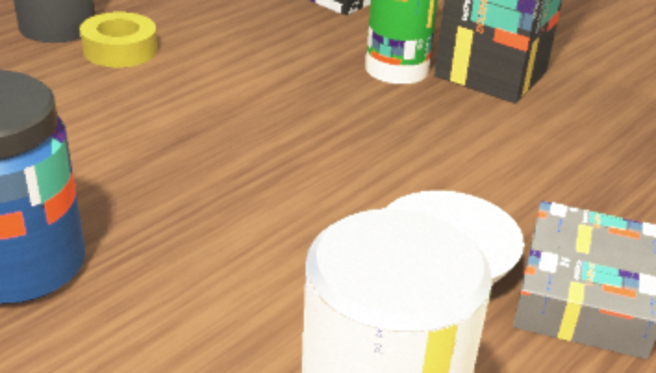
From the viewpoint of this shot, is the can located at (390, 349) under 0.2 m away?
no
What's the camera depth reading for the surface at (49, 351)?
0.451 m
How far does the can located at (390, 349) sit from the surface at (484, 260)?
0.056 m
